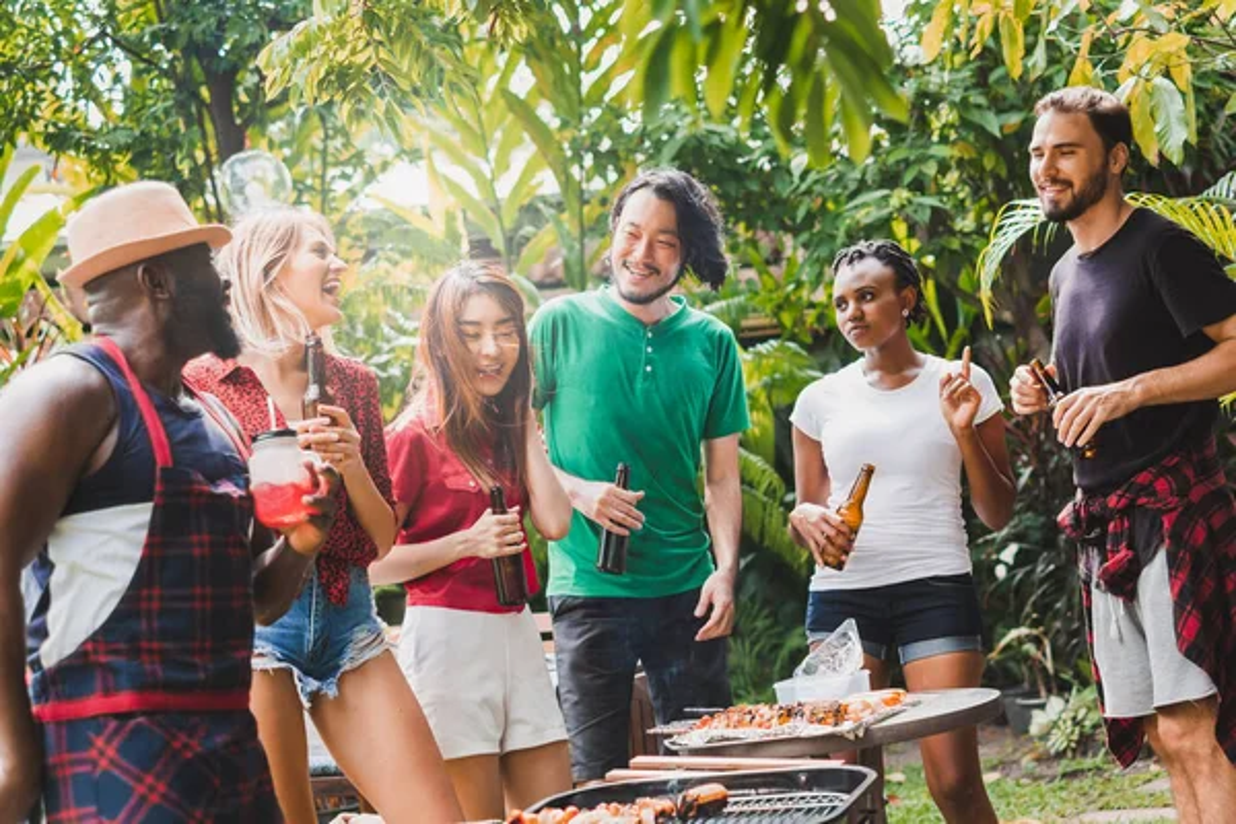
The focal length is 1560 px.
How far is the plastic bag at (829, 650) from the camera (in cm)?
428.1
